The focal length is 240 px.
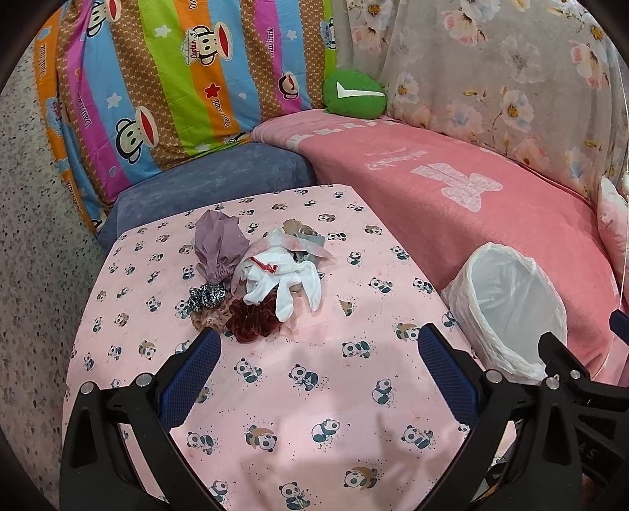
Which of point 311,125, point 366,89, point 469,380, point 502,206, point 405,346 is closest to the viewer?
point 469,380

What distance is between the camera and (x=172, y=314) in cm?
32.5

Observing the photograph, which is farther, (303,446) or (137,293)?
(137,293)

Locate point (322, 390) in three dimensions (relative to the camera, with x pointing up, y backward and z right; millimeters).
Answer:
(-153, -250, 3)

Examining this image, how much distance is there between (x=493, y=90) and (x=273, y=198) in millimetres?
981

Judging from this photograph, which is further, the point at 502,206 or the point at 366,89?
the point at 366,89

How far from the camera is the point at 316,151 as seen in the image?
0.759 metres

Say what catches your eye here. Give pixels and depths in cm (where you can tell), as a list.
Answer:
- bench (299,397): 24.3 cm
- leopard-print scrunchie (206,296): 30.9 cm
- floral sheet (491,70)
- green cushion (354,93): 106.4 cm
- striped monkey-print sheet (176,79): 60.4 cm
- dark red scrunchie (255,316): 29.5 cm

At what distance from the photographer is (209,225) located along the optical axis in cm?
37.3

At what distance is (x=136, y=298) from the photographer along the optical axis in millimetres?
347

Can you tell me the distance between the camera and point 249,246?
1.099ft

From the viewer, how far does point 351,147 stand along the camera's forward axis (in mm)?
716

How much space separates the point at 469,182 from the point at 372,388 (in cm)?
58.4

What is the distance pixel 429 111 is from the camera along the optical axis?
0.952 m

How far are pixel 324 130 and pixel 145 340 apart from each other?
36.50 inches

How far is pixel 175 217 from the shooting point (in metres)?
0.544

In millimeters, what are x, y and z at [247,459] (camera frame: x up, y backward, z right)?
(-217, -184, -78)

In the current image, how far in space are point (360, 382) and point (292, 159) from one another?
770mm
